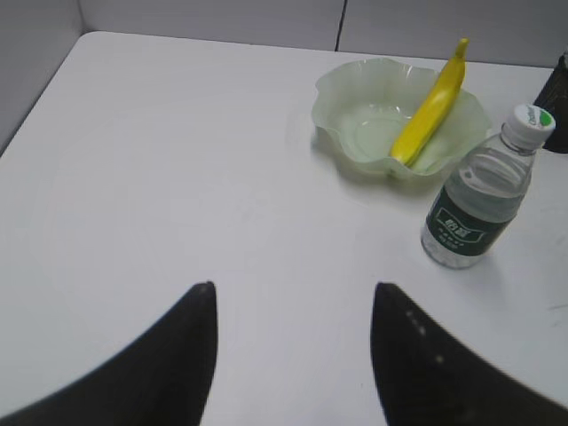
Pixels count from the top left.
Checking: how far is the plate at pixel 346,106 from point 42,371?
My estimate is 0.436 m.
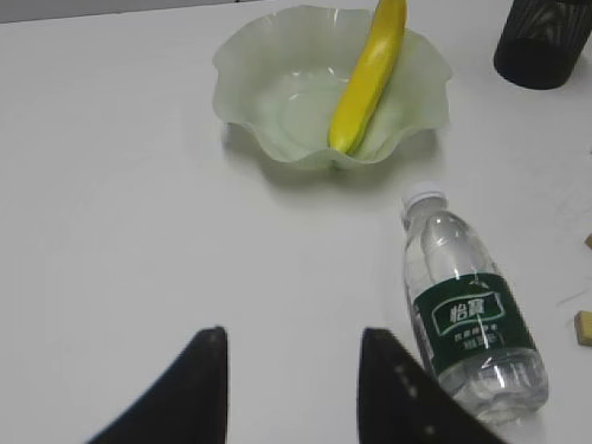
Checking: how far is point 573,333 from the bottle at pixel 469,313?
My estimate is 0.103 m.
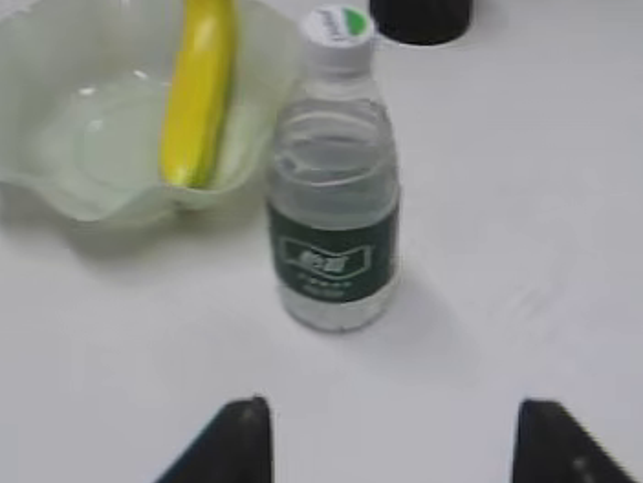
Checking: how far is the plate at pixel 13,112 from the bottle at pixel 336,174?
My estimate is 0.250 m.
